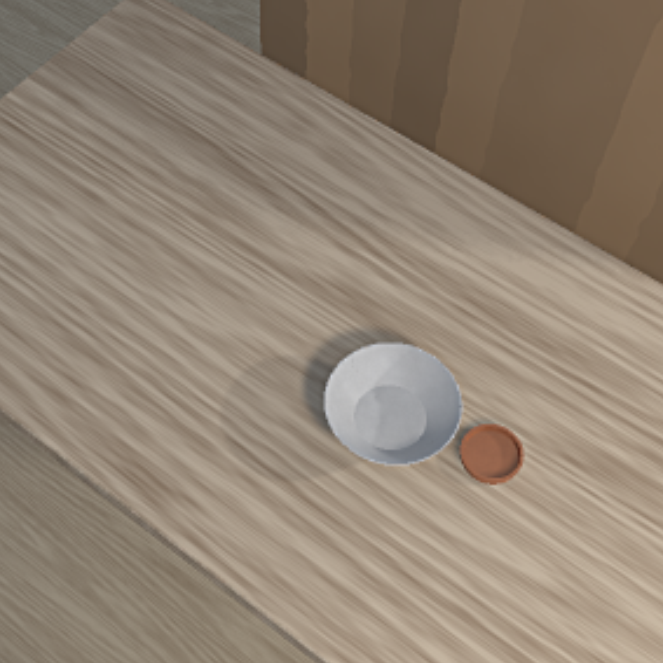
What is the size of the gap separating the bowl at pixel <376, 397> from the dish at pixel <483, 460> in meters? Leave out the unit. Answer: 0.02
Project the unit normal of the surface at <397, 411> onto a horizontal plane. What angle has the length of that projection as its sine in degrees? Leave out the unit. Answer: 0
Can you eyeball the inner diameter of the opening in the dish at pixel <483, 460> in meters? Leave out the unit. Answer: 0.05
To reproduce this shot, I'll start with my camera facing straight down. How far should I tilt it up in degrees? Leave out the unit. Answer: 31
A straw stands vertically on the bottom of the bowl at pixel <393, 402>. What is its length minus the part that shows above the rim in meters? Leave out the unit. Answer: 0.03
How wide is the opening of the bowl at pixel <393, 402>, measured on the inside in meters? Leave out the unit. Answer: 0.12
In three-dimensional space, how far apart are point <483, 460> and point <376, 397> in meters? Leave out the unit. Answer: 0.12
